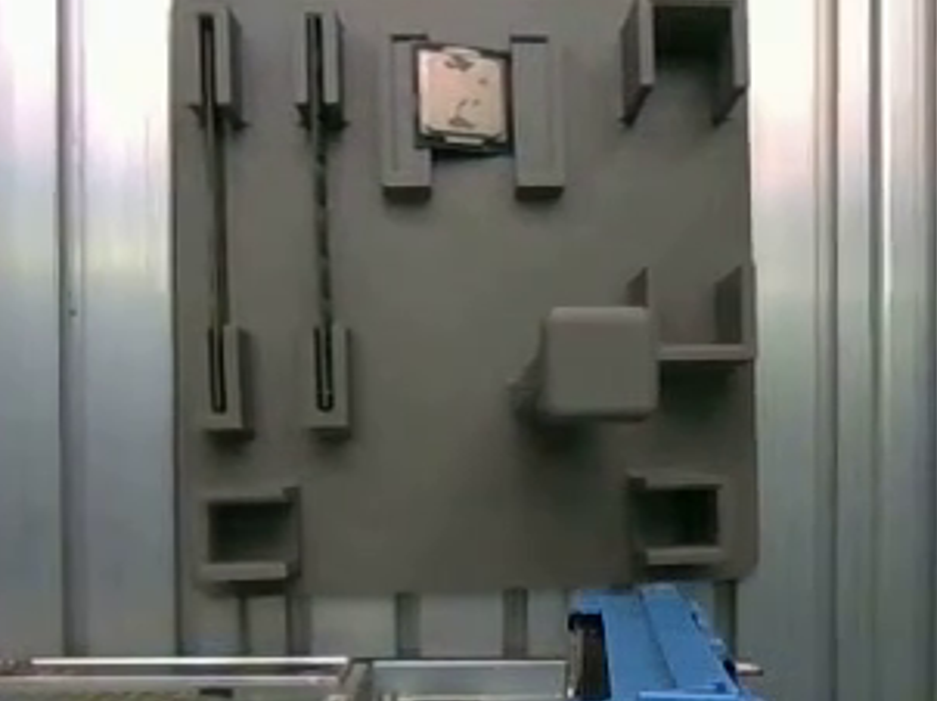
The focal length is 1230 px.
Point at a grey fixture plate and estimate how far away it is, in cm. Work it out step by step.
Pixel: (463, 274)
Edges: (175, 321), (755, 321)
Apparent size = 755 - 175 = 580 px
Physical size: about 20.6 cm
Depth = focal length * physical size / apparent size = 1230 * 20.6 / 580 = 43.7 cm
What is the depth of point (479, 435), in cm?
44.8
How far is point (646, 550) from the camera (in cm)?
42.4
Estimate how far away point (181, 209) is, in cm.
43.7
